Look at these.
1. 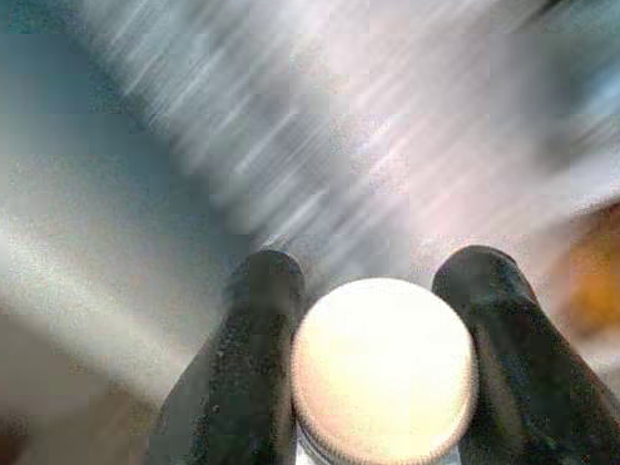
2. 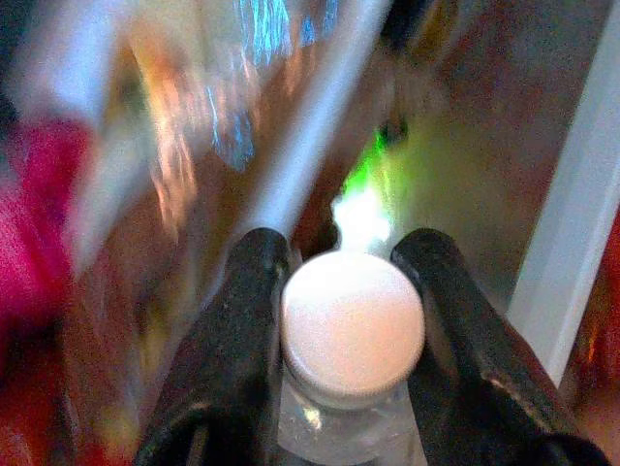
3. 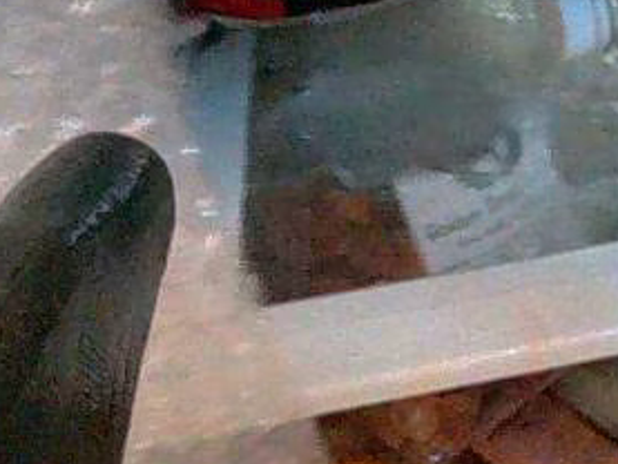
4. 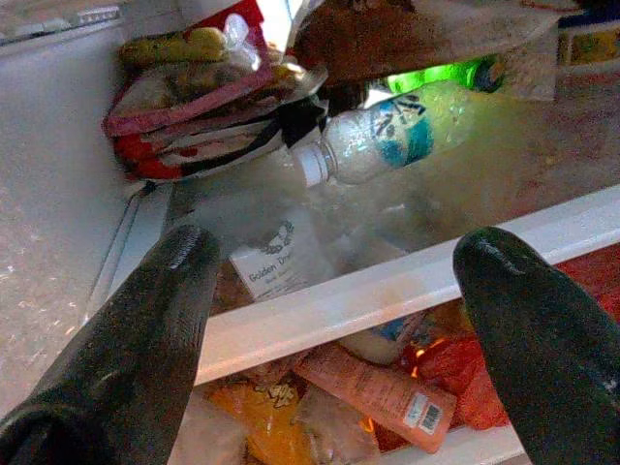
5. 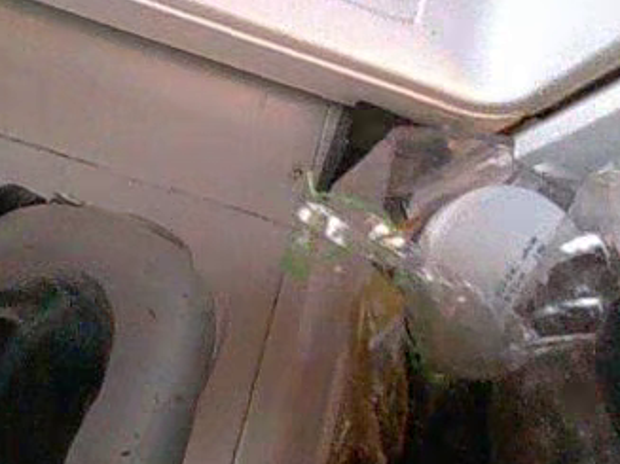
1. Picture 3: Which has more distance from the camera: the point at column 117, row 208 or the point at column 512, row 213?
The point at column 512, row 213
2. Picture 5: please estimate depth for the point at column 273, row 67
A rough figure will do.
12 inches
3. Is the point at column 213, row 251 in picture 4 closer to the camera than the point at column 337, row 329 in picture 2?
No
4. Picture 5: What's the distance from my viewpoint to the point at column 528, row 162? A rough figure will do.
12 inches
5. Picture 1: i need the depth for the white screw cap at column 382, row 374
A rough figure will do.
3 inches
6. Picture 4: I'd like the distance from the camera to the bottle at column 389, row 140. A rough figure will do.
10 inches
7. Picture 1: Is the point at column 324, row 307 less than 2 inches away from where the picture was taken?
No
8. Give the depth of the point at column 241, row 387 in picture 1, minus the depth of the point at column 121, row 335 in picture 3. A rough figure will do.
-1 inch
